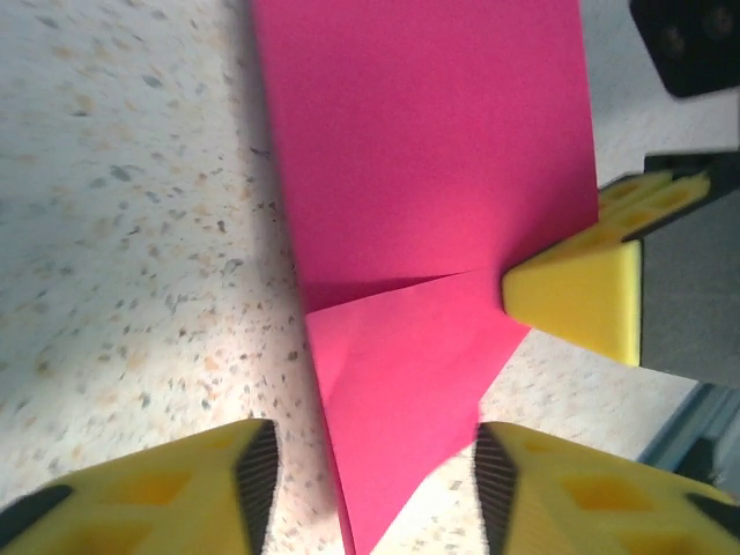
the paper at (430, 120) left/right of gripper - right
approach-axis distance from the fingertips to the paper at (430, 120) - 67 mm
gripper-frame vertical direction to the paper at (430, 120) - up
